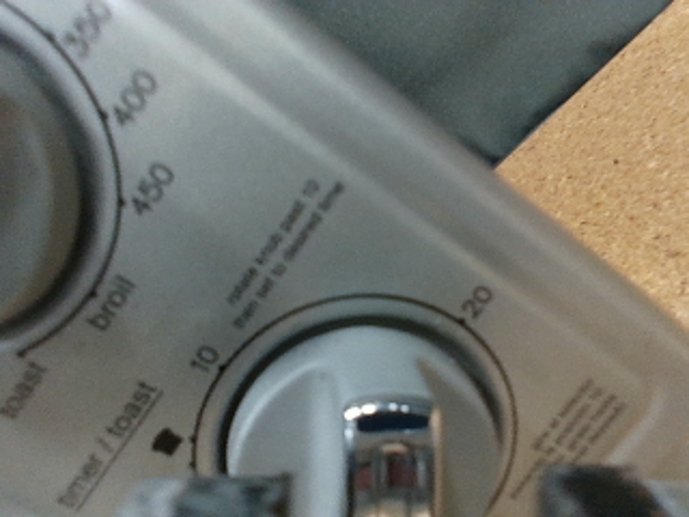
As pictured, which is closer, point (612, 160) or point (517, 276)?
point (517, 276)

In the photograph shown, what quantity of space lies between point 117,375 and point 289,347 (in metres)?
0.021

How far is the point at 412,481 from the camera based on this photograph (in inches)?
2.74

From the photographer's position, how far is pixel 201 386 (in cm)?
8.2

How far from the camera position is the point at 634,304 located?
0.296 ft

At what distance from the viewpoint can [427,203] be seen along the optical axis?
79mm

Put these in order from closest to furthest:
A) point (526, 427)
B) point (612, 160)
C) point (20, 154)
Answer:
1. point (20, 154)
2. point (526, 427)
3. point (612, 160)

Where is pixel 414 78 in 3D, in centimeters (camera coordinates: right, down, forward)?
(3.0, -9.1, 33.8)

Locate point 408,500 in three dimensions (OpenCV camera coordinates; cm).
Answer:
(0.5, 2.5, 6.9)

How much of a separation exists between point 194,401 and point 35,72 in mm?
42

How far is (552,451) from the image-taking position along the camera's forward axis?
93 millimetres

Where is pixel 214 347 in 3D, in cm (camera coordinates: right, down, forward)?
(-1.7, 1.1, 8.1)

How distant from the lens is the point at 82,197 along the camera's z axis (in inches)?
2.89

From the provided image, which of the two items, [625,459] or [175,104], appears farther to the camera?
[625,459]

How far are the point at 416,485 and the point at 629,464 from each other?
0.145 ft

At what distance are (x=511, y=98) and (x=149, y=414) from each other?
0.288 metres

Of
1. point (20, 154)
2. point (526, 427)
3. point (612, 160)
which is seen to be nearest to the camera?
point (20, 154)

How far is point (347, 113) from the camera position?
75 mm

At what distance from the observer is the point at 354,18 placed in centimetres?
32.5

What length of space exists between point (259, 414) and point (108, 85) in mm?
41

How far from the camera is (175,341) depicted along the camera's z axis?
0.263ft
